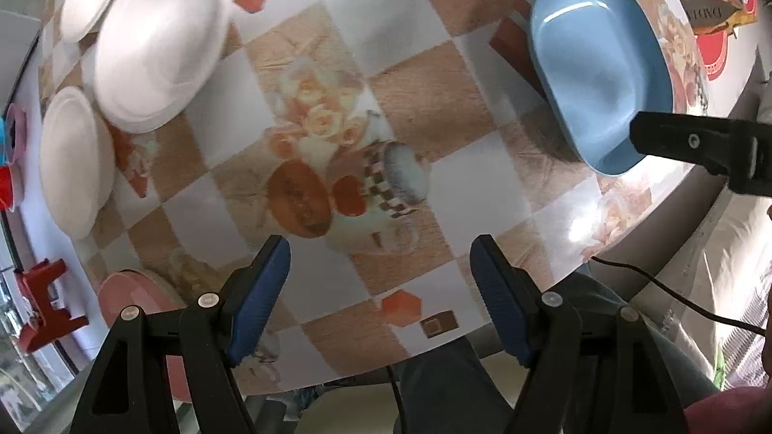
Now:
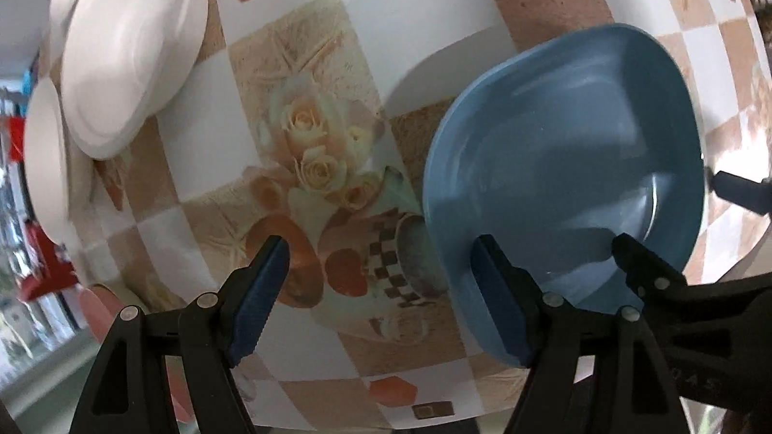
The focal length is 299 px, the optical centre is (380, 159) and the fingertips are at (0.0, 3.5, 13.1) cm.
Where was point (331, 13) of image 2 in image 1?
[319, 16]
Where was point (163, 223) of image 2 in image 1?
[191, 193]
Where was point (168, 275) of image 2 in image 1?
[195, 243]
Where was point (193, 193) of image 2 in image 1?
[221, 159]
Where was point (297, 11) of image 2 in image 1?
[294, 17]
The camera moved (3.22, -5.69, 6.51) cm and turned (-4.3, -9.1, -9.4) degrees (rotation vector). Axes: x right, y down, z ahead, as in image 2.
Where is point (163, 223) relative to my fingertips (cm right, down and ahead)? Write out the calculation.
Same point in image 1: (191, 193)
Lens distortion: too large to triangulate
Depth ~ 16.8 cm
Right of the camera ~ -15.5 cm
Down from the camera ~ 4.6 cm
Offset = (right, down, depth) - fingertips = (-15.5, 4.6, 16.8) - (0.0, 3.5, 13.1) = (-15.5, 1.1, 3.7) cm
Is that point where the fingertips would close? no
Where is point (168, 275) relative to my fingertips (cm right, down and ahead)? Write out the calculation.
Same point in image 1: (195, 243)
Lens distortion: too large to triangulate
Depth ~ 17.3 cm
Right of the camera ~ -16.2 cm
Down from the camera ~ 8.8 cm
Offset = (right, down, depth) - fingertips = (-16.2, 8.8, 17.3) - (0.0, 3.5, 13.1) = (-16.2, 5.3, 4.2) cm
Is that point where the fingertips would close? no
